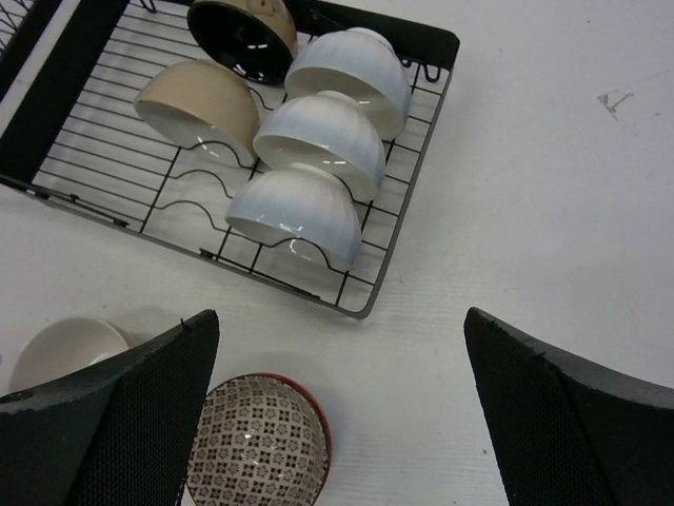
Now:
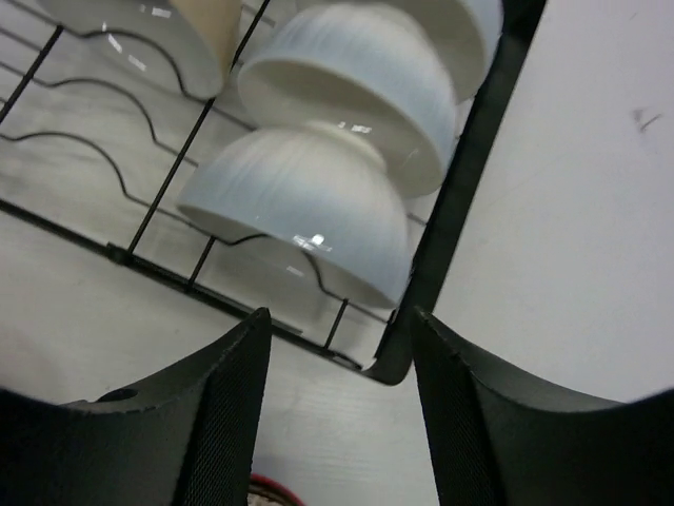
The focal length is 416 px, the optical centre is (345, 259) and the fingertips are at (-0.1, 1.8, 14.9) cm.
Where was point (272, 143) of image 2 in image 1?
[267, 177]
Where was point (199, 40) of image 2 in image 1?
[229, 137]
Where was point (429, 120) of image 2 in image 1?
[343, 149]
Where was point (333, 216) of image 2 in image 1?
[297, 210]
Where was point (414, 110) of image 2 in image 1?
[330, 145]
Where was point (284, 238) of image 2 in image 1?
[275, 226]
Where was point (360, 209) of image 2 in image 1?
[311, 204]
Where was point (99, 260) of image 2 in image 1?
[202, 263]
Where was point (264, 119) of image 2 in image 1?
[273, 168]
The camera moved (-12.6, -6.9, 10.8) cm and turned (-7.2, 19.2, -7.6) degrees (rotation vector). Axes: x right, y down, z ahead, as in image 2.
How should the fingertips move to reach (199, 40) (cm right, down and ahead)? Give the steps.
Same point in image 1: (229, 137)
Lens distortion: small
Corrected for the turn = (229, 137) rotated by (7.2, -19.2, 7.6) degrees = (71, 22)
Shift in x = 71 - 199 = -128 px
Pixels from centre = 71 - 345 = -274 px
Depth = (focal length * move right - pixels from centre * move ahead) / shift = (416 * (-12.6) - (-274) * 10.8) / (-128) = (-5241.6 - (-2959.2)) / (-128) = -2282.4 / (-128) = 17.8 cm
Right of the camera = (x - centre x) * depth / focal length = (199 - 345) * 17.8 / 416 = -6.2 cm
Down from the camera = (y - centre y) * depth / focal length = (40 - 259) * 17.8 / 416 = -9.4 cm
From the fingertips = (right, down, depth) - fingertips = (-6.2, -9.4, 17.8) - (-0.1, 1.8, 14.9) = (-6.1, -11.2, 2.9) cm
Between the fingers? no
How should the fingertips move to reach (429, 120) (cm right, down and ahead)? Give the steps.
Same point in image 1: (343, 149)
Lens distortion: small
Corrected for the turn = (343, 149) rotated by (7.2, -19.2, 7.6) degrees = (215, 73)
Shift in x = 215 - 429 = -214 px
Pixels from centre = 215 - 345 = -130 px
Depth = (focal length * move right - pixels from centre * move ahead) / shift = (416 * (-12.6) - (-130) * 10.8) / (-214) = (-5241.6 - (-1404)) / (-214) = -3837.6 / (-214) = 17.9 cm
Right of the camera = (x - centre x) * depth / focal length = (429 - 345) * 17.9 / 416 = 3.6 cm
Down from the camera = (y - centre y) * depth / focal length = (120 - 259) * 17.9 / 416 = -6.0 cm
From the fingertips = (right, down, depth) - fingertips = (3.6, -6.0, 17.9) - (-0.1, 1.8, 14.9) = (3.7, -7.8, 3.0) cm
Between the fingers? no
